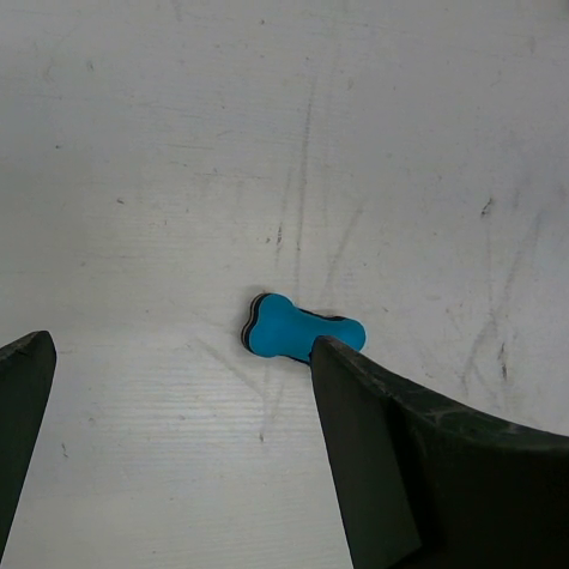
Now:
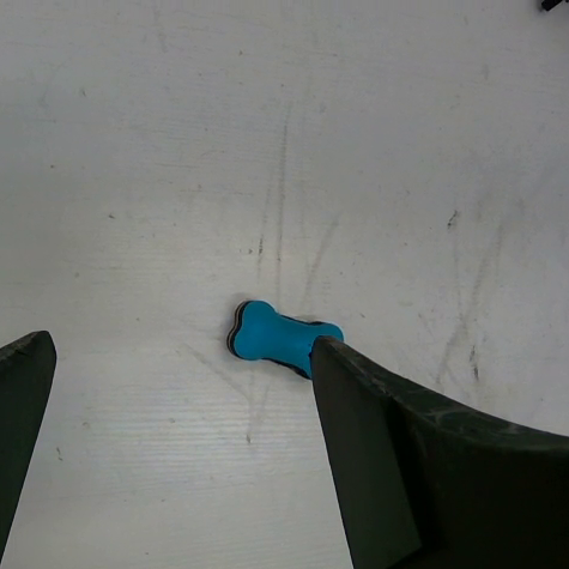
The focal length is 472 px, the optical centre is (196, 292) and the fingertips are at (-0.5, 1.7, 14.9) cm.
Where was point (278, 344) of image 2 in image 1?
[295, 340]
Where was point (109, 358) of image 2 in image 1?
[117, 352]
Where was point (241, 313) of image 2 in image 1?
[257, 306]
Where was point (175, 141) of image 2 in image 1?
[189, 120]
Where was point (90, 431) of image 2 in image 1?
[96, 428]
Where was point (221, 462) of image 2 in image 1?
[232, 461]
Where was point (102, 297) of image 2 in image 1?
[109, 288]
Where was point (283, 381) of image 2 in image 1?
[299, 378]
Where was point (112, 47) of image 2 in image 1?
[122, 15]
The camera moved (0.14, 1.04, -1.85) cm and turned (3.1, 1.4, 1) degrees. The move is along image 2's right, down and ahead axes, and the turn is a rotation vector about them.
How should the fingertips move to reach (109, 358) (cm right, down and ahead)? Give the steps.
In image 1: (117, 352)
Lens distortion: small
Corrected for the turn = (117, 352) rotated by (-3.1, -1.4, -1) degrees = (106, 380)
Shift in y = 380 - 358 = 22 px
Pixels from centre = 380 - 292 = 88 px
Depth = (focal length * move down - pixels from centre * move ahead) / shift = (472 * 1.04 - 88 * (-1.85)) / 22 = (490.88 - (-162.8)) / 22 = 653.68 / 22 = 29.7 cm
Right of the camera = (x - centre x) * depth / focal length = (109 - 196) * 29.7 / 472 = -5.5 cm
Down from the camera = (y - centre y) * depth / focal length = (358 - 292) * 29.7 / 472 = 4.2 cm
From the fingertips = (right, down, depth) - fingertips = (-5.5, 4.2, 29.7) - (-0.5, 1.7, 14.9) = (-5.0, 2.5, 14.8) cm
Would closing now pinch that exact spot? no
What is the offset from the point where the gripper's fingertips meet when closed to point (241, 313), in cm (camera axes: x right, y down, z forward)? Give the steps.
In image 1: (257, 306)
Lens distortion: small
Corrected for the turn = (257, 306) rotated by (-3.1, -1.4, -1) degrees = (246, 331)
Shift in y = 331 - 313 = 18 px
Pixels from centre = 331 - 292 = 39 px
Depth = (focal length * move down - pixels from centre * move ahead) / shift = (472 * 1.04 - 39 * (-1.85)) / 18 = (490.88 - (-72.15)) / 18 = 563.03 / 18 = 31.3 cm
Right of the camera = (x - centre x) * depth / focal length = (241 - 196) * 31.3 / 472 = 3.0 cm
Down from the camera = (y - centre y) * depth / focal length = (313 - 292) * 31.3 / 472 = 1.4 cm
From the fingertips = (right, down, depth) - fingertips = (3.0, 1.4, 31.3) - (-0.5, 1.7, 14.9) = (3.5, -0.3, 16.4) cm
Would closing now pinch that exact spot? no
